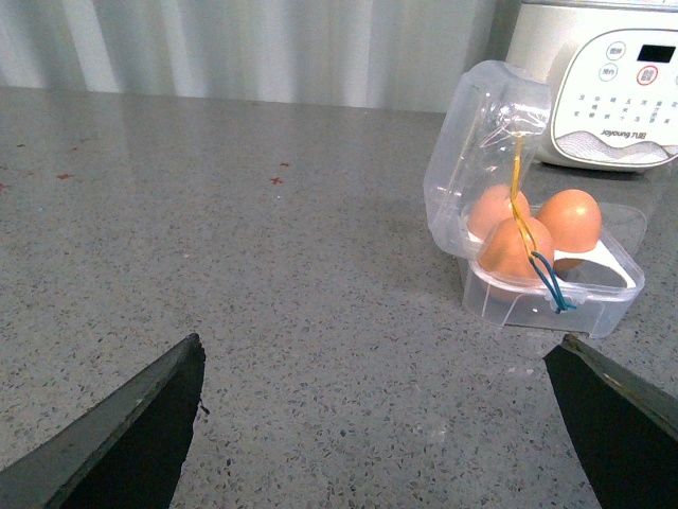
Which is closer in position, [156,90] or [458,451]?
[458,451]

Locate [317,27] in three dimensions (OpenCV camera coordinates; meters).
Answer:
(-0.034, -0.375, 0.675)

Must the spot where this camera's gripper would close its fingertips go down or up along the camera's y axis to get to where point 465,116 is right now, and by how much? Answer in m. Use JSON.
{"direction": "up", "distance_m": 0.099}

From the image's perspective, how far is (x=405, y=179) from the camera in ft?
1.501

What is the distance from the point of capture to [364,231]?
353 mm

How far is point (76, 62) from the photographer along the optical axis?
0.715m

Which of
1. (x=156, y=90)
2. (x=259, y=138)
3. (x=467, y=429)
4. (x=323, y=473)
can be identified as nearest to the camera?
(x=323, y=473)

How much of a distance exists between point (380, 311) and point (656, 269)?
9.14 inches

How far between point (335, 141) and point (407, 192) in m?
0.178

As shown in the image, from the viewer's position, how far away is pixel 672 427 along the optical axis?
0.227ft

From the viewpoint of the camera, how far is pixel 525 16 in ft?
1.603

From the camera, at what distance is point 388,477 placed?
0.574 feet

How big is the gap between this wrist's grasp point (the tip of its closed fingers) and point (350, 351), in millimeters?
136

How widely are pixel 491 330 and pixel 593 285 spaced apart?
62mm

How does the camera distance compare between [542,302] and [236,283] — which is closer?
[542,302]

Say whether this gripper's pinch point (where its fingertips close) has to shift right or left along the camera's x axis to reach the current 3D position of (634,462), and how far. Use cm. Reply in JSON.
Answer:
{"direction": "right", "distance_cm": 4.5}

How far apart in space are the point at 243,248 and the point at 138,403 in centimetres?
25.2

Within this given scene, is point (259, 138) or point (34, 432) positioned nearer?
point (34, 432)

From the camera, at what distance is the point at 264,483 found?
17.0 centimetres

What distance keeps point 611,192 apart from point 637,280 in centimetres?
26.7

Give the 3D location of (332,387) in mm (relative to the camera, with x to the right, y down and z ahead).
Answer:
(-3, 64, 213)

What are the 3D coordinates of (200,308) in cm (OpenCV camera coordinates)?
(-8.5, 2.9, 26.0)

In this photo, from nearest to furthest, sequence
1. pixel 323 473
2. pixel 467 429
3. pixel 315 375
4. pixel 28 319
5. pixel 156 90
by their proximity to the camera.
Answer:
pixel 323 473
pixel 467 429
pixel 315 375
pixel 28 319
pixel 156 90

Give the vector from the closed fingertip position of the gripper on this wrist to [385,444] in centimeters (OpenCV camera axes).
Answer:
(1.2, 6.1, 8.6)

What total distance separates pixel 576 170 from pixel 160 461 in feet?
1.844

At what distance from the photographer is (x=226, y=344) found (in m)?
0.235

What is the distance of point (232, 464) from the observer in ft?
0.578
